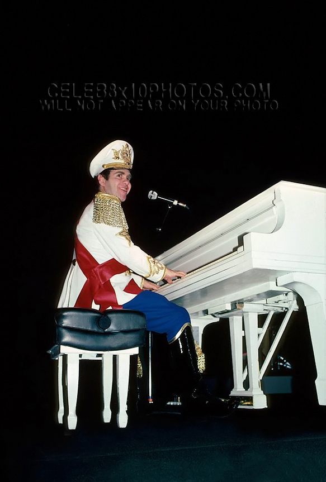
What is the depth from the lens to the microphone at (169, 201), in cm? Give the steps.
Edge pixels: (148, 193), (188, 207)
Physical size across the line of sight ~ 26.8 cm
Apparent size = sqrt((188 - 148)**2 + (207 - 193)**2) = 42 px
Focal length ~ 430 px
Distance = focal length * physical size / apparent size = 430 * 26.8 / 42 = 274.4 cm
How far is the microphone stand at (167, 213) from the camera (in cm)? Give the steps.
Edge pixels: (171, 204), (158, 232)
Physical size across the line of sight ~ 21.8 cm
Apparent size = sqrt((171 - 158)**2 + (232 - 204)**2) = 31 px
Distance = focal length * physical size / apparent size = 430 * 21.8 / 31 = 302.4 cm
